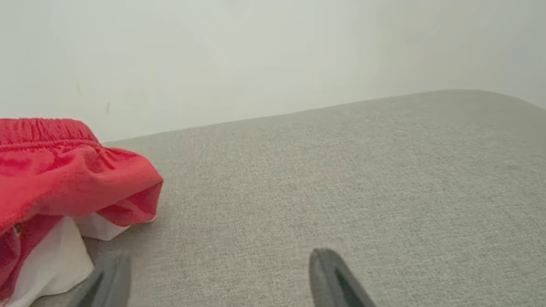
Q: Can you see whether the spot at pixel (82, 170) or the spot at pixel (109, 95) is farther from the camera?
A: The spot at pixel (109, 95).
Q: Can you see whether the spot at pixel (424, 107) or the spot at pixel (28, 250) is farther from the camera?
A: The spot at pixel (424, 107).
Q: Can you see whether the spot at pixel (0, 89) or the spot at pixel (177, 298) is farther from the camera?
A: The spot at pixel (0, 89).
